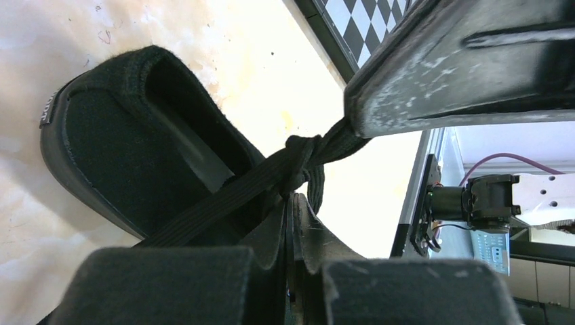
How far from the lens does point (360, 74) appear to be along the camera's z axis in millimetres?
91

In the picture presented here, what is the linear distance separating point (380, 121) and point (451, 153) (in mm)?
742

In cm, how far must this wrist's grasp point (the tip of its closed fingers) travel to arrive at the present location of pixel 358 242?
22.8

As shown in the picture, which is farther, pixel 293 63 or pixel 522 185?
pixel 522 185

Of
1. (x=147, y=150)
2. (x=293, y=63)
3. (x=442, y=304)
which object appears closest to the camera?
(x=442, y=304)

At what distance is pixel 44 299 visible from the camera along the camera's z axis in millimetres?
125

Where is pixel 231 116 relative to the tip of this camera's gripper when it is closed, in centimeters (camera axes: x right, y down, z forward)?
(-4.3, -5.2, 5.9)

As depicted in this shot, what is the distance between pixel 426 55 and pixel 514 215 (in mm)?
446

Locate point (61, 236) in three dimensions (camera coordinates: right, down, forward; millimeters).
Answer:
(-104, 33, 131)

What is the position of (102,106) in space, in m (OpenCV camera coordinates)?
(-0.064, -0.019, 0.097)

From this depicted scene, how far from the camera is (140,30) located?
0.161 meters

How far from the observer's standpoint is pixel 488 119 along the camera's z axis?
0.090m

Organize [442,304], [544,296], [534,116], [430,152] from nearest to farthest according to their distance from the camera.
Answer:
[442,304] < [534,116] < [430,152] < [544,296]

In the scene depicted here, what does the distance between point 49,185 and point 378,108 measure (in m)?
0.142

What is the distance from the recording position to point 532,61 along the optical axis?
0.288 ft

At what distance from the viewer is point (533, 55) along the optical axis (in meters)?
0.087

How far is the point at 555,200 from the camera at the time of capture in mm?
376

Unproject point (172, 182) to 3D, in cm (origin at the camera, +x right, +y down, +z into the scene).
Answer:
(-4.9, 0.8, 12.0)

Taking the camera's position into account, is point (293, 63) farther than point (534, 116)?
Yes

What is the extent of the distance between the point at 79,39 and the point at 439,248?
55.4 centimetres

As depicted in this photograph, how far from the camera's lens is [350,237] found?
1.101ft

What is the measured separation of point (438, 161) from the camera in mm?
622

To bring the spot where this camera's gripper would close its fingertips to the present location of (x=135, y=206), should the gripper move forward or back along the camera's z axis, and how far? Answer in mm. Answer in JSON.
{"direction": "back", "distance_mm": 27}

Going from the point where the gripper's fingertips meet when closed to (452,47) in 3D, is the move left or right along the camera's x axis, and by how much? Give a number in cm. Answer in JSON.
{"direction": "right", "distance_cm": 4.5}

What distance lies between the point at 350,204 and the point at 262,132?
0.156m

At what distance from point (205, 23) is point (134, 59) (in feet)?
0.404
